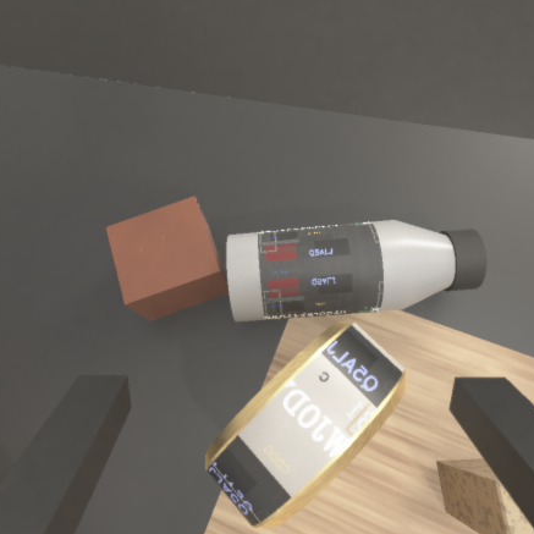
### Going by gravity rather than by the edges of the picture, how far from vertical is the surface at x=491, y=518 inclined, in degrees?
0

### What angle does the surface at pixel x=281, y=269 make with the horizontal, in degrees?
12

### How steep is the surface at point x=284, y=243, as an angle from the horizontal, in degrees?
22

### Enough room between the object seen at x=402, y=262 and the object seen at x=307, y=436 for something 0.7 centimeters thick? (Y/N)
Y

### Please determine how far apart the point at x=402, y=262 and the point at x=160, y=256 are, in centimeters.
11.4

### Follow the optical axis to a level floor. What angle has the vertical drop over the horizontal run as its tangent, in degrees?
70

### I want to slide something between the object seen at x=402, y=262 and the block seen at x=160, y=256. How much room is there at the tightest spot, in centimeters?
0.4

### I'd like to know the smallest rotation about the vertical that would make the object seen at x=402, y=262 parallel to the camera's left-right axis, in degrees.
4

